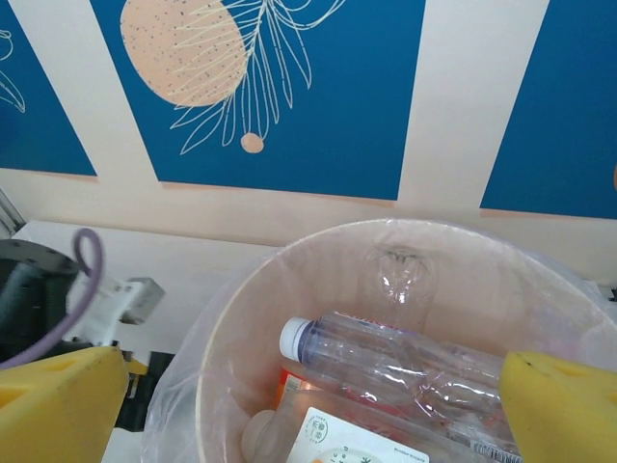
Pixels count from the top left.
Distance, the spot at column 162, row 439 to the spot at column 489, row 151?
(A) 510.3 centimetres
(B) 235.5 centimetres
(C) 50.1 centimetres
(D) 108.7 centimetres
(C) 50.1 centimetres

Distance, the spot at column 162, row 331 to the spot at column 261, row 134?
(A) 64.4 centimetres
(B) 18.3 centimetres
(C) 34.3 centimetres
(C) 34.3 centimetres

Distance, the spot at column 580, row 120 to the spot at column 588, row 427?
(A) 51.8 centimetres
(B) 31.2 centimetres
(A) 51.8 centimetres

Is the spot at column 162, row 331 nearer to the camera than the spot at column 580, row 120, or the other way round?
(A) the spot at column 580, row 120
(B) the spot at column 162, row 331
(A) the spot at column 580, row 120

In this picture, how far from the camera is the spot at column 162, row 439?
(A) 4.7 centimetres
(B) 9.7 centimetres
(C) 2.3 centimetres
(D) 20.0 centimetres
(D) 20.0 centimetres

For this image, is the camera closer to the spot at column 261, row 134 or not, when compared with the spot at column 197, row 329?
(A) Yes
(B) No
(B) No

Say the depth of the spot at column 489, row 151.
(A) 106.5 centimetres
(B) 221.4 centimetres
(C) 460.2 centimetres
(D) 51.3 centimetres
(D) 51.3 centimetres

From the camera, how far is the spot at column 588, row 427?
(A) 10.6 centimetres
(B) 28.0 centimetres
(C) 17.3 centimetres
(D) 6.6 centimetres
(D) 6.6 centimetres

